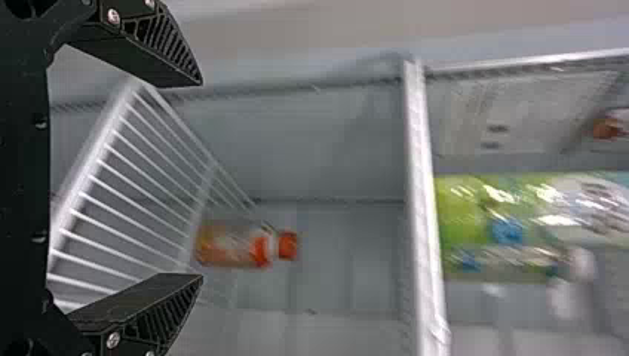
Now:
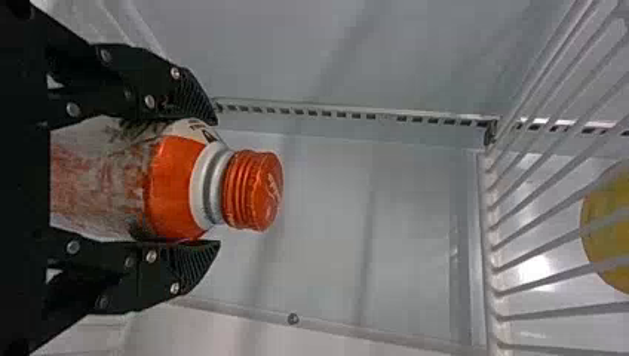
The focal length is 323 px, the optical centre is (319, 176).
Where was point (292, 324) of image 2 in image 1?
[311, 314]
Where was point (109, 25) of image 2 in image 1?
[215, 180]
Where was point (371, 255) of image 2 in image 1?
[349, 275]
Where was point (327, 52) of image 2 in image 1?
[314, 179]
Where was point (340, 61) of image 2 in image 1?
[321, 181]
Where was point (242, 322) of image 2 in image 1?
[285, 315]
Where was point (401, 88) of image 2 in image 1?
[353, 189]
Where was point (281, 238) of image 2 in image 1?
[301, 270]
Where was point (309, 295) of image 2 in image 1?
[318, 299]
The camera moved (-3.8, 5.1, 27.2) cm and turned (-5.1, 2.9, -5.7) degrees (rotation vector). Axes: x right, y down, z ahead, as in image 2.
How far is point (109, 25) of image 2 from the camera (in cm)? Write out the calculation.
In image 1: (215, 180)
Lens distortion: small
With the camera's turn undone = (215, 180) rotated by (5.1, -2.9, 5.7) degrees = (198, 140)
Shift in y = 140 − 25 = 115 px
Pixels from centre = 140 − 176 = -36 px
Depth = (focal length × move down − pixels from centre × move ahead) / shift = (323 × 5.1 − (-36) × 27.2) / 115 = (1647.3 − (-979.2)) / 115 = 2626.5 / 115 = 22.8 cm
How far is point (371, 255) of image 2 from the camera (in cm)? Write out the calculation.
In image 1: (349, 275)
Lens distortion: small
With the camera's turn undone = (349, 275) rotated by (5.1, -2.9, 5.7) degrees = (324, 246)
Shift in x = 324 − 371 = -47 px
Pixels from centre = 324 − 319 = 5 px
Depth = (focal length × move right − pixels from centre × move ahead) / shift = (323 × (-3.8) − 5 × 27.2) / (-47) = (-1227.4 − 136) / (-47) = -1363.4 / (-47) = 29.0 cm
